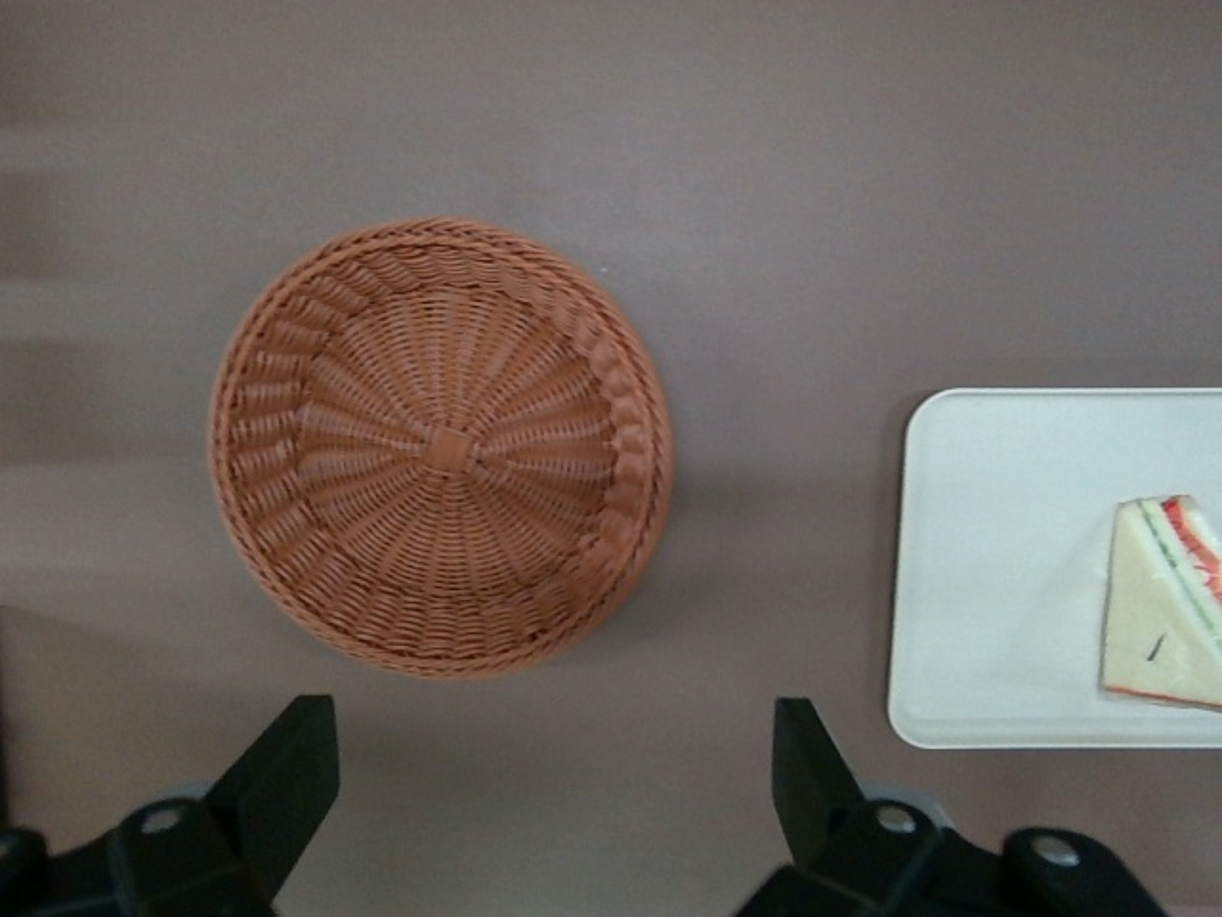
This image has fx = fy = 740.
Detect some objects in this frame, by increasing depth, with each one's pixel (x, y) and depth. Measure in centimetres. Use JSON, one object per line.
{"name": "brown wicker basket", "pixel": [440, 447], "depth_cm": 50.2}
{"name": "white tray", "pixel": [1011, 497], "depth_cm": 52.0}
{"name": "sandwich wedge", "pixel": [1163, 608], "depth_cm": 53.2}

